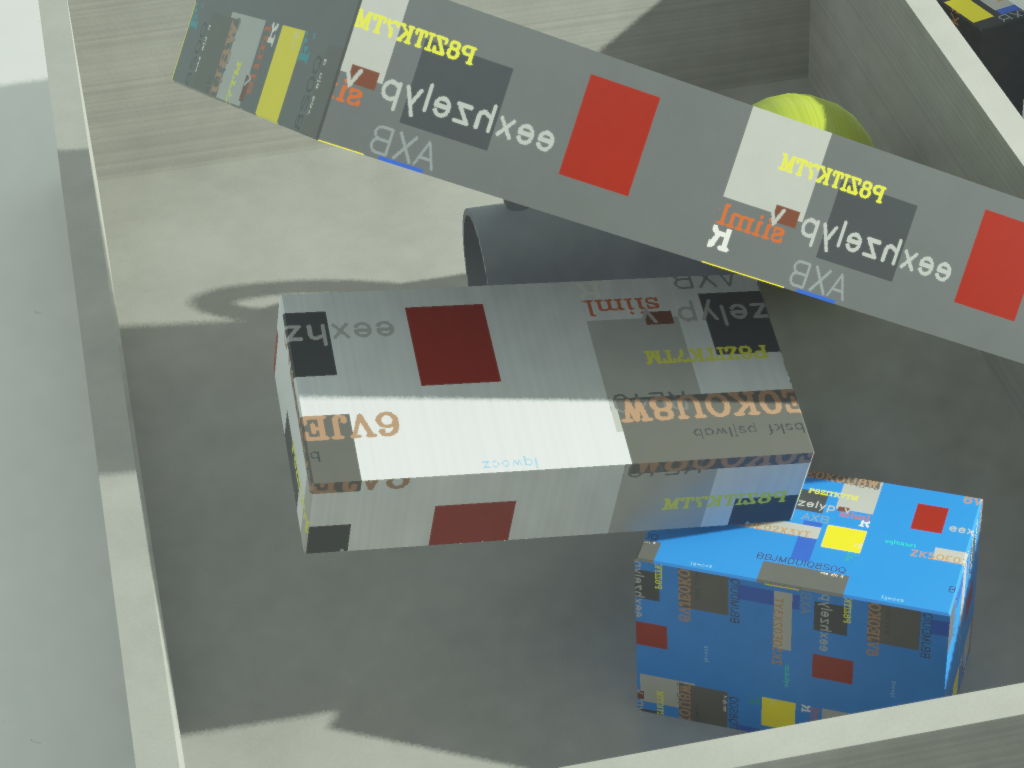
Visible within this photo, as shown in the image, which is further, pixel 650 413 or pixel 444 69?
pixel 650 413

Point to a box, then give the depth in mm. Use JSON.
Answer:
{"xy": [809, 607], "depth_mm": 907}

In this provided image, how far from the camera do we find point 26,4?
4.756 feet

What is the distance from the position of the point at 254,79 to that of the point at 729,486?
0.221m

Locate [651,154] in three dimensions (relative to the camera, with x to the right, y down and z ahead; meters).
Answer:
(0.047, -0.077, 0.850)

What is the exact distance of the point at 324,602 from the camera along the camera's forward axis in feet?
3.356

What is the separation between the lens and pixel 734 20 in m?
1.310

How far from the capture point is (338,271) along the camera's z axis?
1.213m

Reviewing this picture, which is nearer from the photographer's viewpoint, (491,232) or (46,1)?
(491,232)

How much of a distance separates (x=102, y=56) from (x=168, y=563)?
0.314 metres

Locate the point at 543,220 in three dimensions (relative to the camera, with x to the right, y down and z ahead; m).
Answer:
(0.014, -0.072, 1.116)

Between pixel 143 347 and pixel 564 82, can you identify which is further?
pixel 143 347

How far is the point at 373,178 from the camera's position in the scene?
1278 millimetres

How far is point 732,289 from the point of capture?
0.952 metres

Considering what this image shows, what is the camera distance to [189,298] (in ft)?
3.938

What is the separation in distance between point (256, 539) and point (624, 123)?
0.974 feet

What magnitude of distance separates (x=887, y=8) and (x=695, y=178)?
1.199ft

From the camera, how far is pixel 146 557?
2.852ft
